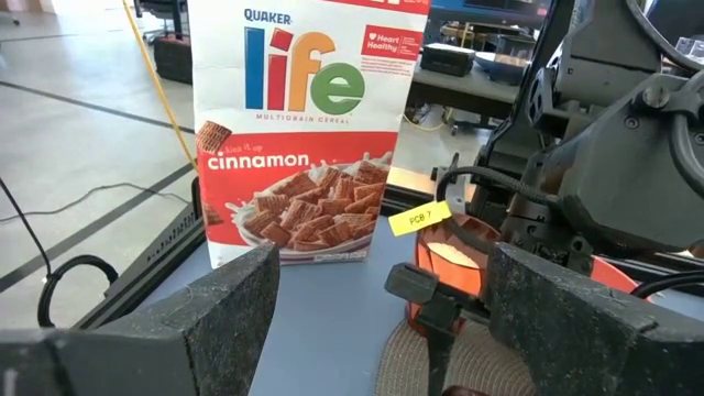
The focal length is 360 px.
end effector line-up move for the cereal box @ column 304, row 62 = left: 0.054 meters, up: 0.064 meters
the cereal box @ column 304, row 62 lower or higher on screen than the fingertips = higher
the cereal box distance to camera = 0.302 meters
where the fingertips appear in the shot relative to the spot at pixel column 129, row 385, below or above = above
